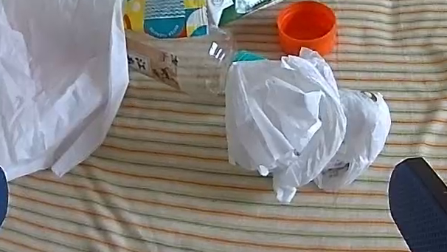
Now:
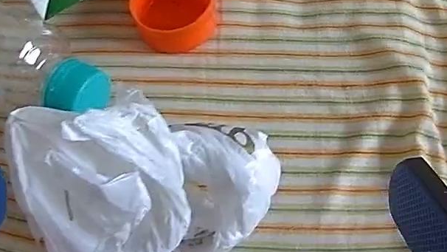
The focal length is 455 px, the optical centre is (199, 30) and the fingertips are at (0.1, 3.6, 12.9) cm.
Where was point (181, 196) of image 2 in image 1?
[342, 113]
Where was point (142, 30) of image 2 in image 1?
[285, 41]
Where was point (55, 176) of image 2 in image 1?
[269, 95]
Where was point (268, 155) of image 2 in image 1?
[384, 107]
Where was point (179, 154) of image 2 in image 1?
[338, 92]
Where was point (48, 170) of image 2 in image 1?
[264, 92]
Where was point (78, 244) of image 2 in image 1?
[281, 139]
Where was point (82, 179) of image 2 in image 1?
[289, 94]
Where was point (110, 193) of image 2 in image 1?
[307, 101]
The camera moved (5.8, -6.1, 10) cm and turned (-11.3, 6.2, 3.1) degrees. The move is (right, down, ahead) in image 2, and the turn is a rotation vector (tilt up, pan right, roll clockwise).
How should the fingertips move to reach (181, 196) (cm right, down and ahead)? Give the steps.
Match in image 1: (342, 113)
Lens distortion: small
Corrected for the turn = (342, 113) rotated by (11.3, -6.2, -3.1) degrees = (289, 15)
Parallax in y = 15 - 196 = -181 px
Pixels from centre = 15 - 30 = -15 px
Depth = (focal length × move down - pixels from centre × move ahead) / parallax = (455 × (-6.1) - (-15) × 10) / (-181) = (-2775.5 - (-150)) / (-181) = -2625.5 / (-181) = 14.5 cm
Right of the camera ≈ -0.6 cm
Down from the camera ≈ 5.5 cm
From the fingertips = (right, down, depth) - fingertips = (-0.6, 5.5, 14.5) - (0.1, 3.6, 12.9) = (-0.7, 1.9, 1.6) cm
If I closed now, would that point be between the fingertips? no
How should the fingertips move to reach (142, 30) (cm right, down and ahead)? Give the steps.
Match in image 1: (285, 41)
Lens distortion: small
Corrected for the turn = (285, 41) rotated by (11.3, -6.2, -3.1) degrees = (234, -52)
Parallax in x = 234 - 142 = 92 px
Pixels from centre = 234 - 199 = 35 px
Depth = (focal length × move right - pixels from centre × move ahead) / parallax = (455 × 5.8 - 35 × 10) / 92 = (2639 - 350) / 92 = 2289 / 92 = 24.9 cm
Right of the camera = (x - centre x) × depth / focal length = (142 - 199) × 24.9 / 455 = -3.1 cm
Down from the camera = (y - centre y) × depth / focal length = (30 - 30) × 24.9 / 455 = 0.0 cm
From the fingertips = (right, down, depth) - fingertips = (-3.1, 0.0, 24.9) - (0.1, 3.6, 12.9) = (-3.2, -3.6, 12.0) cm
If I closed now, would that point be between the fingertips? no
